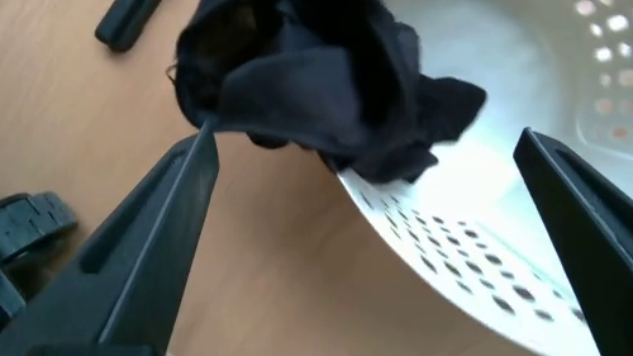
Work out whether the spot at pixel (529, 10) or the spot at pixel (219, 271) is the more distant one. The spot at pixel (219, 271).
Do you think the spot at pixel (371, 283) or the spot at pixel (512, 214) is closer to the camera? The spot at pixel (512, 214).
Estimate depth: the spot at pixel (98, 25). About 50.7 centimetres.
